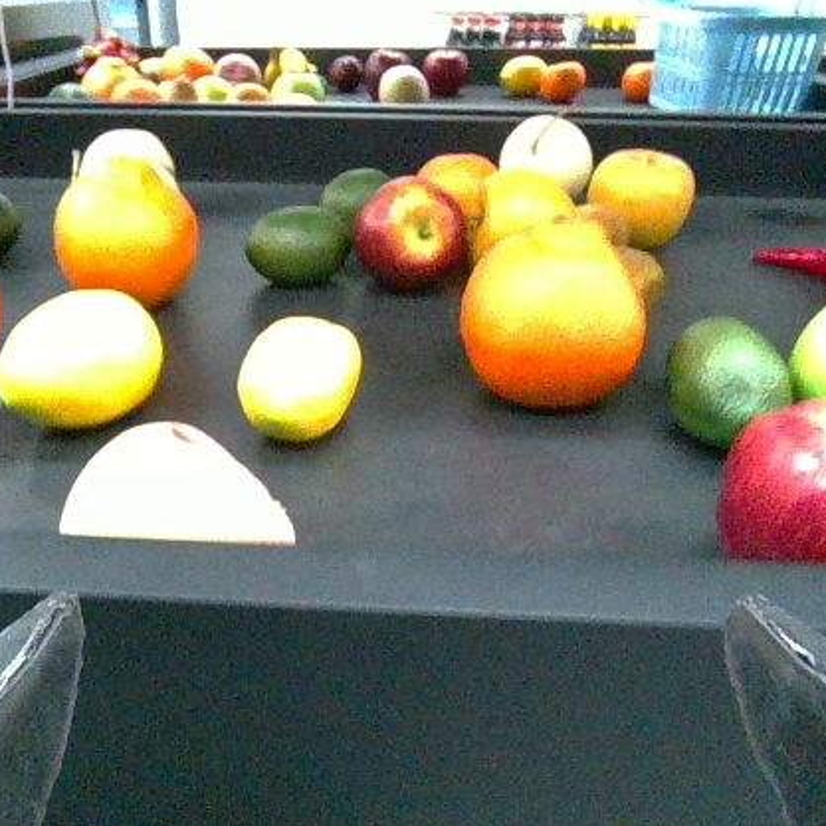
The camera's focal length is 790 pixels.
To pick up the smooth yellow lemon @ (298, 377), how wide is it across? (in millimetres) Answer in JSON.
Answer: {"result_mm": 58}
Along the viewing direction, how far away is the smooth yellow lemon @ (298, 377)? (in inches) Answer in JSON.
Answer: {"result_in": 15.1}
